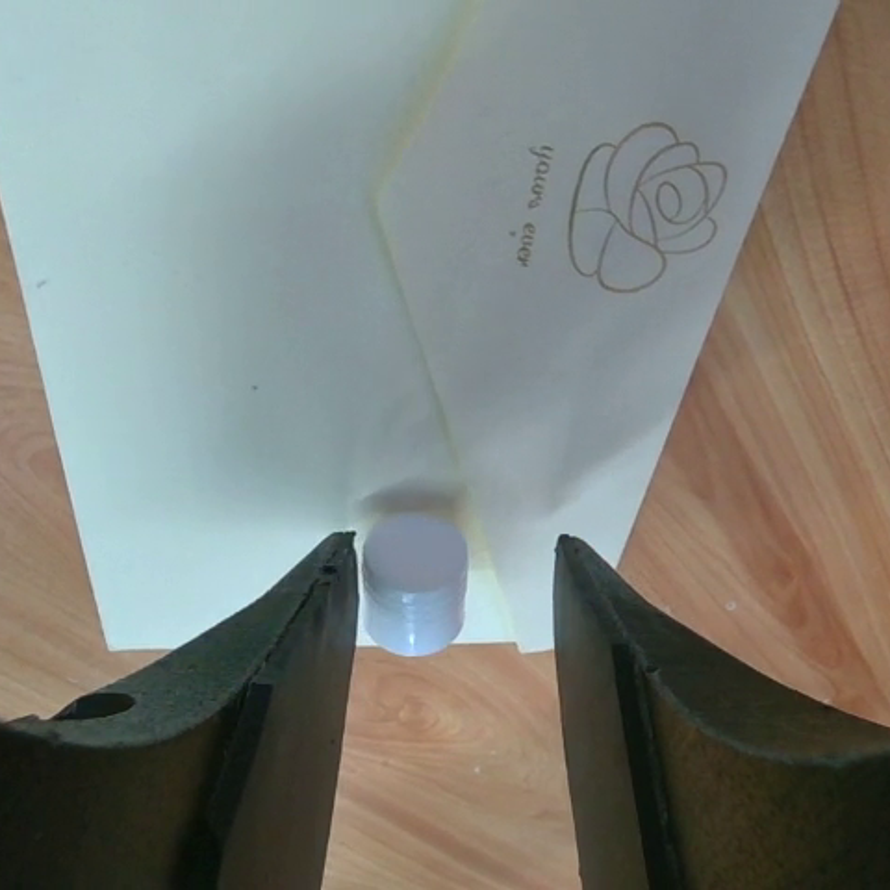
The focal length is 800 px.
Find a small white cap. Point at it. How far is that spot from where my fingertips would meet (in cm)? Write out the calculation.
Where the fingertips would meet: pixel (454, 547), depth ≈ 14.9 cm
Small white cap: pixel (416, 584), depth ≈ 14.8 cm
Forward = object depth − fingertip depth = 14.8 − 14.9 = -0.1 cm
Right of the fingertips ≈ -0.7 cm
Down from the fingertips ≈ 0.7 cm
Distance = √(forward² + right² + down²) = √((-0.1)² + (-0.7)² + 0.7²) = 1.0 cm
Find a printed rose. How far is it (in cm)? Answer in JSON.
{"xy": [644, 204], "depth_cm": 12.3}
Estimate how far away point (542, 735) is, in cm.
22.9
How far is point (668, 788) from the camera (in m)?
0.067
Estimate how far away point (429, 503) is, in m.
0.159
